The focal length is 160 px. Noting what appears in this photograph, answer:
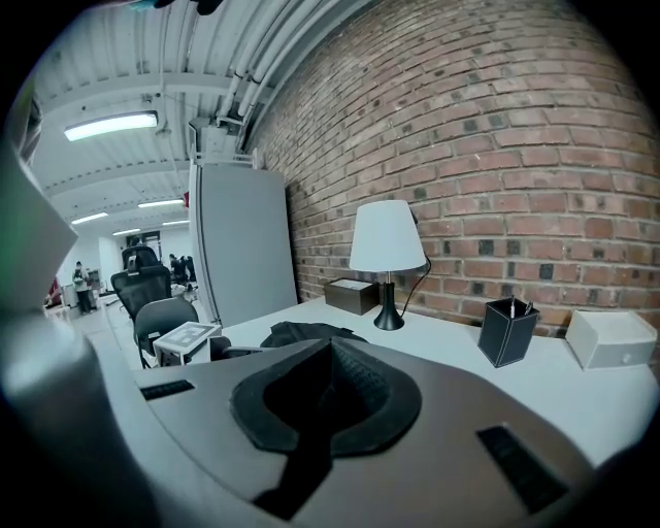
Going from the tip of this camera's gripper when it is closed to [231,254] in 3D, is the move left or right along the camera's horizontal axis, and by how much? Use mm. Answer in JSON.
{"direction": "left", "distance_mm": 528}

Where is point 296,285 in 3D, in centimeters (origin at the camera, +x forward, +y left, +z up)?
(116.9, 26.9, -17.1)

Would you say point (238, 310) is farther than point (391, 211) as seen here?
Yes

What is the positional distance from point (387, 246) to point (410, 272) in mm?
220

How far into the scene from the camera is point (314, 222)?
877mm

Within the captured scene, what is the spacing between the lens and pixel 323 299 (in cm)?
75.0

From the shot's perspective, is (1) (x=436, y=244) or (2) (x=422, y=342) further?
(1) (x=436, y=244)

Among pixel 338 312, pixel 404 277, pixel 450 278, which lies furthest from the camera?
pixel 338 312

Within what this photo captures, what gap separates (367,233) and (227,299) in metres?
0.790

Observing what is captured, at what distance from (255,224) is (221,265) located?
11.64 inches

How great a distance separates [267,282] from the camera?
0.901 metres

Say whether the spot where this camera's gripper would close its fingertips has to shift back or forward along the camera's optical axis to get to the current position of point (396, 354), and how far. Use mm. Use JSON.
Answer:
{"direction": "back", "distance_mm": 26}

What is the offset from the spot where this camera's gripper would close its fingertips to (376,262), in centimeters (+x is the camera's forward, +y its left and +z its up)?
(25.8, -11.5, 5.4)

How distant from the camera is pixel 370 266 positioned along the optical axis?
37.2cm

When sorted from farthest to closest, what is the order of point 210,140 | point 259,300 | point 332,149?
1. point 210,140
2. point 259,300
3. point 332,149

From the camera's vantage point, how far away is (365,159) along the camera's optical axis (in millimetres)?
557

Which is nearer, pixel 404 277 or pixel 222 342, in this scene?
pixel 222 342

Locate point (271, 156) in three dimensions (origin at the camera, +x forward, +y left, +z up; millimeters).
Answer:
(1187, 535, 954)

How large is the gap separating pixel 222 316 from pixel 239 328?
1.022 feet

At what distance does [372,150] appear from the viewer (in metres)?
0.523

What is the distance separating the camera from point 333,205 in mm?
736

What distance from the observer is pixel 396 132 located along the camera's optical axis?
0.437m

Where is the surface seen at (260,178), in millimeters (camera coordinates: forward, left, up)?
(825, 428, 505)

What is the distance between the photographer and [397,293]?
560 mm

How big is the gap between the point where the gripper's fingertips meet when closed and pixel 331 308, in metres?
0.547

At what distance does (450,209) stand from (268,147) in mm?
1576

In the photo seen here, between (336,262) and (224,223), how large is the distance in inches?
24.78
